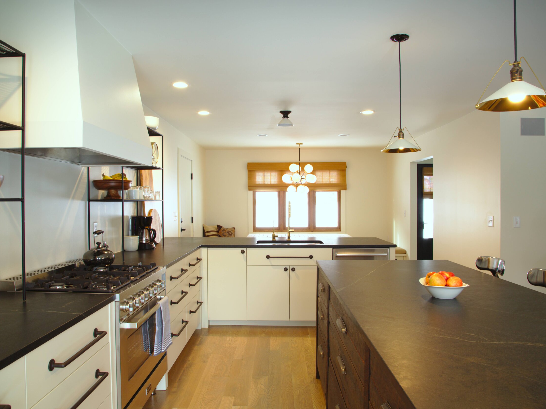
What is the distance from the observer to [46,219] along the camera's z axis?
2.04m

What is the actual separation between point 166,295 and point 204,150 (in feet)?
16.5

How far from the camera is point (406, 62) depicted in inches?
100

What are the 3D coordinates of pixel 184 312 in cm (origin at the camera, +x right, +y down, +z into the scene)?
(-74, 91, 285)

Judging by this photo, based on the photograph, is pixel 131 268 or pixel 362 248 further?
pixel 362 248

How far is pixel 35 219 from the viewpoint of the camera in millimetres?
1948

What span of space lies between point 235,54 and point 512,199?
3270mm

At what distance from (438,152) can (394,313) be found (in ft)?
14.2

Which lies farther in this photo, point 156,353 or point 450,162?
point 450,162

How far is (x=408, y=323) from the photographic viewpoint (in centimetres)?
127

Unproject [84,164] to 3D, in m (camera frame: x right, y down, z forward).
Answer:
(-1.33, -0.28, 2.38)

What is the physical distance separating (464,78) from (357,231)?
4.65m

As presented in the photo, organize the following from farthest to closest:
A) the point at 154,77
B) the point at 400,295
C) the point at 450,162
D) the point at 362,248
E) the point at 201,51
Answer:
the point at 450,162
the point at 362,248
the point at 154,77
the point at 201,51
the point at 400,295

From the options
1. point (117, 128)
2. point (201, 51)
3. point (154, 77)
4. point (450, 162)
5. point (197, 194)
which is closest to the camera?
point (117, 128)

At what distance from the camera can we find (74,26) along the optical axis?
164 cm

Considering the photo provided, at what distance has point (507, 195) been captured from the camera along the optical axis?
368 centimetres

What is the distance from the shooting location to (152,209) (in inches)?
146

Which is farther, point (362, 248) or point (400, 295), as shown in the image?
point (362, 248)

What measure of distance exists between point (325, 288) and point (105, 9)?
6.66ft

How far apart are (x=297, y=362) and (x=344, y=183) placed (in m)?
4.82

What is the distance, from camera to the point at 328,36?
2138 mm

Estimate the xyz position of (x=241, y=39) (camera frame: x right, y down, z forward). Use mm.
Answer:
(-203, -1053, 2172)

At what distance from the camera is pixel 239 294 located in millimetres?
3553
